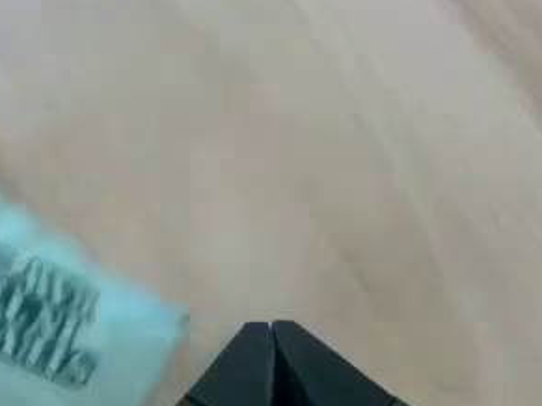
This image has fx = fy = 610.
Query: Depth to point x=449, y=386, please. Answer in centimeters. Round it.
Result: The camera is 12 cm from point x=449, y=386.
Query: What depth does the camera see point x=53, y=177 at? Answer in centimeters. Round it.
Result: It's about 13 cm away.
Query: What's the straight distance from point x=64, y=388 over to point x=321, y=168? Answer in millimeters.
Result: It's about 68 mm.
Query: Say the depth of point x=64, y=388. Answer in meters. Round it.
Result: Roughly 0.11 m.
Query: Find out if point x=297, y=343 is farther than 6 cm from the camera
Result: Yep.
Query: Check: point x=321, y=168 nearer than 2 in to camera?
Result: Nope.
